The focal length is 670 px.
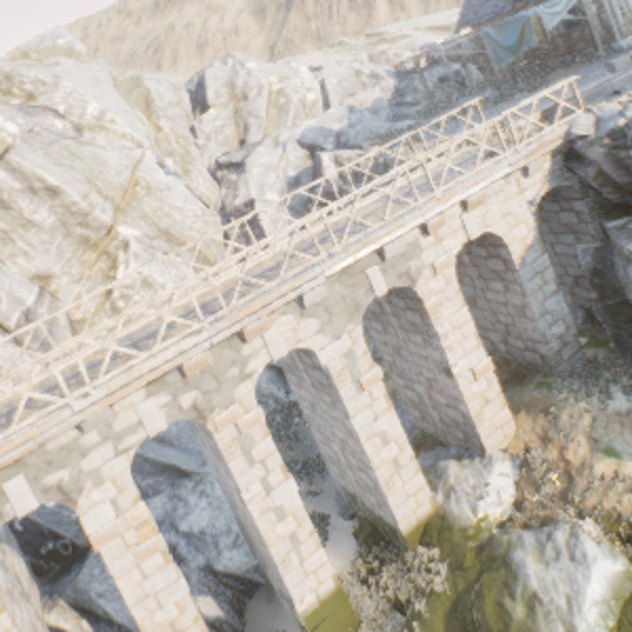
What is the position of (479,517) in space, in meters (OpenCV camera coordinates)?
(3.87, 4.54, 17.33)

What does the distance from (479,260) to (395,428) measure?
5629mm

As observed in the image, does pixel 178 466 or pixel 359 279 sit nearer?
pixel 359 279

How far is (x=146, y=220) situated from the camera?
30.8 metres

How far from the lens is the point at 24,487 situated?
13.9 m

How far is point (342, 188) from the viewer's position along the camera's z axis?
28969 millimetres

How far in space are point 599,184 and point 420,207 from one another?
5.17 metres

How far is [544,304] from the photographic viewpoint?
1889 cm

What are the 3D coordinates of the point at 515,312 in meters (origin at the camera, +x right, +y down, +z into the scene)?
(5.65, -0.27, 19.57)

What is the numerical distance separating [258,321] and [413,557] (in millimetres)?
7351

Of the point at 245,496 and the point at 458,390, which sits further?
the point at 458,390

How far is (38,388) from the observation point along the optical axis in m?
16.3

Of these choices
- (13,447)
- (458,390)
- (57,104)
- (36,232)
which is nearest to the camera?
(13,447)

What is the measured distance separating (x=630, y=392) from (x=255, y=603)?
444 inches

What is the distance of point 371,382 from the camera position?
1684cm

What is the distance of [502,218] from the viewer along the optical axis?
58.8ft

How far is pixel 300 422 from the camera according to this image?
2721cm

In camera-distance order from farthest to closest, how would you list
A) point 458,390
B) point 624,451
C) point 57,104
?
point 57,104, point 458,390, point 624,451

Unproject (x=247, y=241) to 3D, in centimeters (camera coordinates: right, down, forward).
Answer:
(-328, -380, 3213)

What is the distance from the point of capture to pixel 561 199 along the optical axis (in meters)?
19.7

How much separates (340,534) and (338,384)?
6284mm

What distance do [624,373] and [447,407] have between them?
4735 mm

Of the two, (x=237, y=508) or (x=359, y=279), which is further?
(x=237, y=508)
